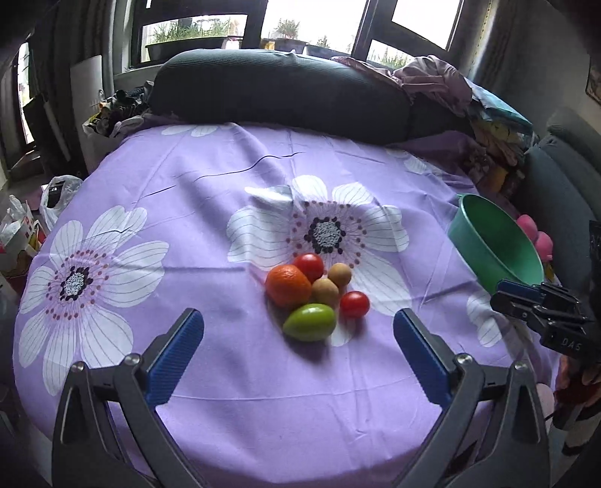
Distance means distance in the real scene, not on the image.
Q1. What is the Euclidean distance between the spot at (239,277) and the spot at (215,70)?
A1. Roughly 22.2 inches.

Q2. What is the Euclidean distance between the spot at (168,79) and the spot at (263,272)?
A2. Roughly 24.1 inches.

Q3. What is the Euclidean distance between the spot at (385,393) and the spot at (198,415)?
A3. Roughly 5.7 inches.

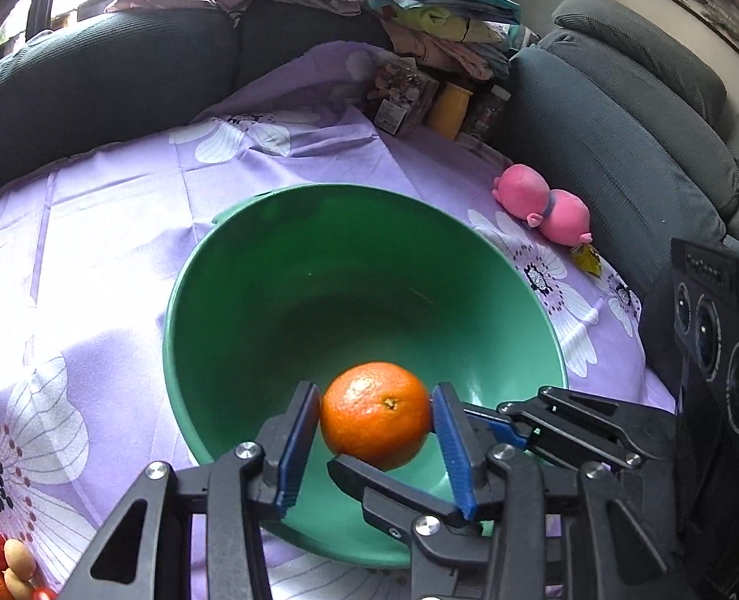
Q4. What is the Euclidean distance between the spot at (389,100) and the spot at (176,519)?
A4. Roughly 21.2 inches.

Q5. What is the Euclidean distance between the spot at (328,174) and the spot at (348,222)?
A5. Roughly 6.2 inches.

Q6. What is the Euclidean distance between the spot at (560,256) and the spot at (287,98)?
A6. Roughly 19.6 inches.

